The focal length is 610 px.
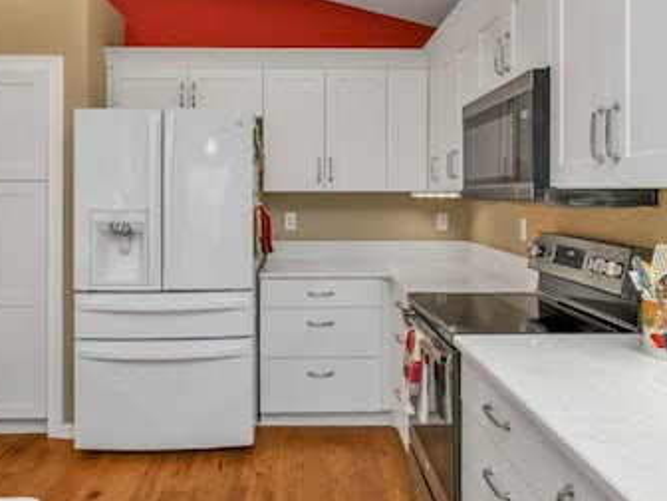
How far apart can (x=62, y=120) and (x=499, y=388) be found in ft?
9.05

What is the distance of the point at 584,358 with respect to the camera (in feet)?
5.44

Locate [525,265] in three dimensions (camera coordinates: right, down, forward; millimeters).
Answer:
(944, 62, 3067)

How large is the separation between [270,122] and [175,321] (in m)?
1.32

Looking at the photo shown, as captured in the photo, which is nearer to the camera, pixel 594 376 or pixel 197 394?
pixel 594 376

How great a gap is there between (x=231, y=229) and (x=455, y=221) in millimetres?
1625

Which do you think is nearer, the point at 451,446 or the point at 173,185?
the point at 451,446

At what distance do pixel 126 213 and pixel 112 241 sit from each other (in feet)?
0.52

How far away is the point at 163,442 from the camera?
3191mm

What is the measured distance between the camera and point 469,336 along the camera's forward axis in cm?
191

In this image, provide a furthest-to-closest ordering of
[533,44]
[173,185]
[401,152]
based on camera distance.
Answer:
[401,152], [173,185], [533,44]

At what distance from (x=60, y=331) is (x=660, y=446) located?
305 centimetres

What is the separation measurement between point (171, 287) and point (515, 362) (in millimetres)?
1971

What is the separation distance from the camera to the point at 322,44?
3.89m

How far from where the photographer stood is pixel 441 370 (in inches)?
81.0

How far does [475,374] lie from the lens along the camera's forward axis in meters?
1.77

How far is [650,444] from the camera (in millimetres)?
1109

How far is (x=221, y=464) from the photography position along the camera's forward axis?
124 inches

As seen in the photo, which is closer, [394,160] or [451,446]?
[451,446]

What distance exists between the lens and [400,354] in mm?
3271

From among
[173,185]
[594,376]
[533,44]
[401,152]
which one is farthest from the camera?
[401,152]

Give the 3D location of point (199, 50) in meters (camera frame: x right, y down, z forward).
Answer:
(-0.81, -1.21, 3.56)

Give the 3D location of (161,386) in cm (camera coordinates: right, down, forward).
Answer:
(-87, 67, 317)
